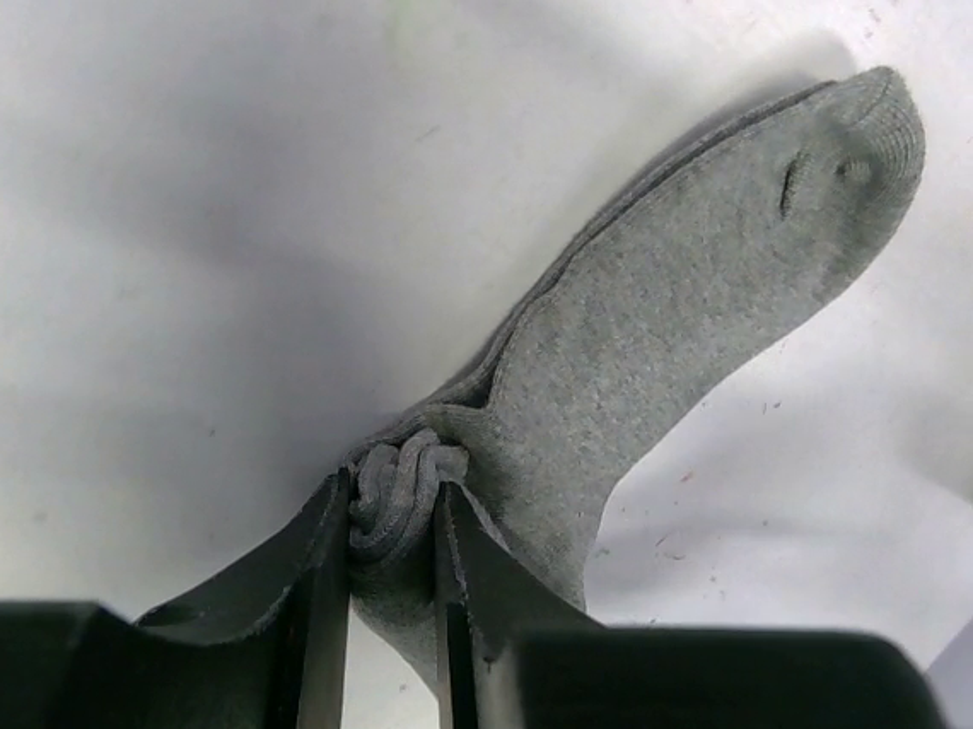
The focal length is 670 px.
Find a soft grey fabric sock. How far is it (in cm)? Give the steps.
Position in the image: (751, 229)
Edges: (369, 624), (909, 99)
Span in pixels = √((909 - 369)² + (624 - 99)²) = 753 px
True span ≈ 18.6 cm
Distance = focal length × true span / span in pixels = 670 × 18.6 / 753 = 16.5 cm
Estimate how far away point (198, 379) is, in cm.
12.9
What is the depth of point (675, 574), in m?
0.260
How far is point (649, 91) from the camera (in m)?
0.142
